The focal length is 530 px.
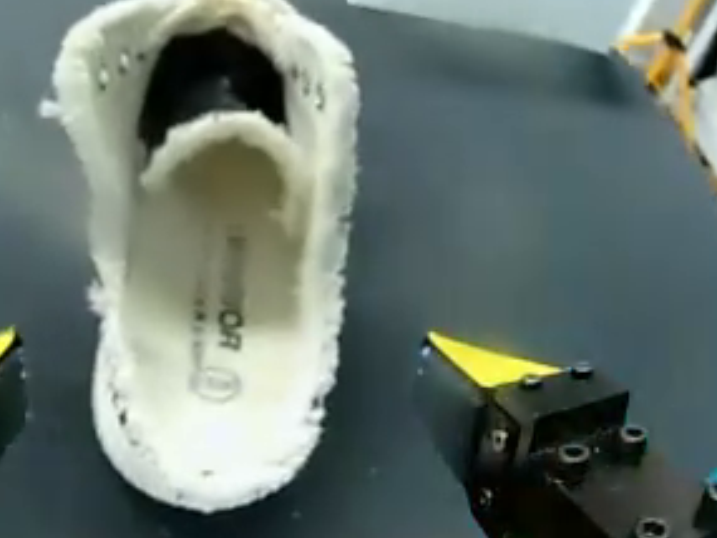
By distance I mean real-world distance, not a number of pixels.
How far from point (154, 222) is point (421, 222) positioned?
136 millimetres

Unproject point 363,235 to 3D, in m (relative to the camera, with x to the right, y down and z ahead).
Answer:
(0.002, -0.016, 0.254)

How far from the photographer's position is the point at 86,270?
19.6 cm

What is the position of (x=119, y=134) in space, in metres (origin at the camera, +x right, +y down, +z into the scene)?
(-0.076, -0.042, 0.155)

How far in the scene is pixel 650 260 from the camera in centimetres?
31.8

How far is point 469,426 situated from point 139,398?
9.5 centimetres

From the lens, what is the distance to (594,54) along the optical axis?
467 millimetres

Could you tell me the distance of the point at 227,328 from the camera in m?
0.183

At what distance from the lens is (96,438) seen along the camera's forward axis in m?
0.165

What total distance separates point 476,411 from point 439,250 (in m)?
0.182

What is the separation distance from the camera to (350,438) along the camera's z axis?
0.199 meters

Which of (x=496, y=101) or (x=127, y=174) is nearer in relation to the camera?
(x=127, y=174)

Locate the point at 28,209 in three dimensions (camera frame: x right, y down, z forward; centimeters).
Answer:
(-14.1, -2.1, 19.9)

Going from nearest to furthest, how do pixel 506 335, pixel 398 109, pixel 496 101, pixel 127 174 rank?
pixel 127 174 → pixel 506 335 → pixel 398 109 → pixel 496 101

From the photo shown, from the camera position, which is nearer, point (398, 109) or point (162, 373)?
point (162, 373)

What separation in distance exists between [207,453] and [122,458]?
0.099 ft

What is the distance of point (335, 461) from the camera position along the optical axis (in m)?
0.192

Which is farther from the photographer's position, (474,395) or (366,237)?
(366,237)

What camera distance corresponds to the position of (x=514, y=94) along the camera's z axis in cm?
37.0

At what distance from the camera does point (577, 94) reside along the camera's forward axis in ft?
1.328

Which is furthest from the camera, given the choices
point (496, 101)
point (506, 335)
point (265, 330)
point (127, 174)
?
point (496, 101)

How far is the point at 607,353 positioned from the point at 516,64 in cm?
24.5

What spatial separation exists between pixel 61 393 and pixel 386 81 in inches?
10.29
